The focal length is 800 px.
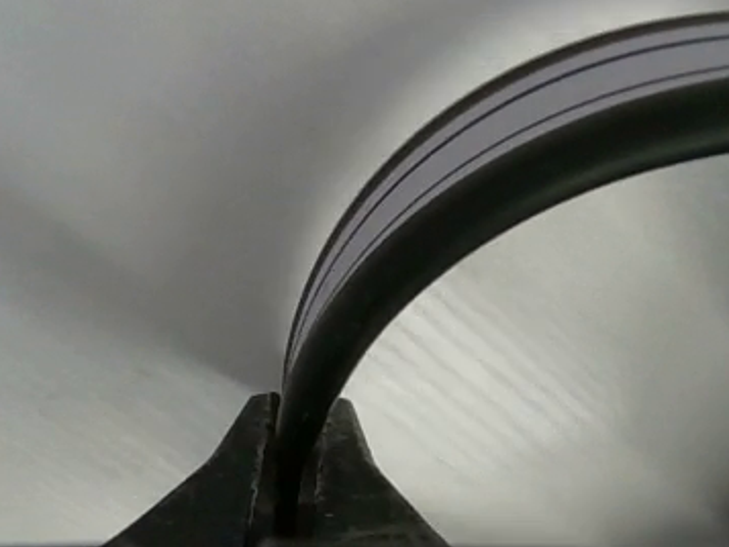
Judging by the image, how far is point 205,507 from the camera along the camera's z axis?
0.297 feet

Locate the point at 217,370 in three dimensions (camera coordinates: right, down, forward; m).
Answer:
(-0.029, 0.019, 0.156)

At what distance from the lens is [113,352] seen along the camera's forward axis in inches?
5.95

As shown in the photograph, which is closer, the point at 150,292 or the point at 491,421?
the point at 150,292

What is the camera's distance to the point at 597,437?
0.175 metres

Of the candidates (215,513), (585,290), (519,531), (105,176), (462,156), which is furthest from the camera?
(519,531)

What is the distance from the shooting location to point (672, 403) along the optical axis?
0.173m

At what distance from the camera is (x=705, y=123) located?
3.52 inches

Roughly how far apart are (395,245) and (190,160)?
52mm

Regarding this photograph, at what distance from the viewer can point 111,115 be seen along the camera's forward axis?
0.130 meters

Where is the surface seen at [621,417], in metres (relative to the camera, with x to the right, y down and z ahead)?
(0.055, 0.031, 0.173)

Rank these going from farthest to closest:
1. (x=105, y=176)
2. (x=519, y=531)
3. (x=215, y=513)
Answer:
(x=519, y=531)
(x=105, y=176)
(x=215, y=513)

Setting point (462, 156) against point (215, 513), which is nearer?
point (215, 513)

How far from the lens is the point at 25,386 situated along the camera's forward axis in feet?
0.501

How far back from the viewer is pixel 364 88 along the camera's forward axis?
0.436 ft

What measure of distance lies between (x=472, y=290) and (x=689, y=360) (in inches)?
2.01

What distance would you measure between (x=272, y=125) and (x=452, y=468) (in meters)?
0.086

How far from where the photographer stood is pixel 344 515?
0.088 meters

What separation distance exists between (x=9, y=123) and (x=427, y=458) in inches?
4.15

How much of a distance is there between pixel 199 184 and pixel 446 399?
0.221 feet

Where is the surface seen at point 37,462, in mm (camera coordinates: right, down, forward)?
(-68, 39, 162)

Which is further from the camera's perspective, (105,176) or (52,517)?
(52,517)

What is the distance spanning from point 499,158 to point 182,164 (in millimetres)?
60
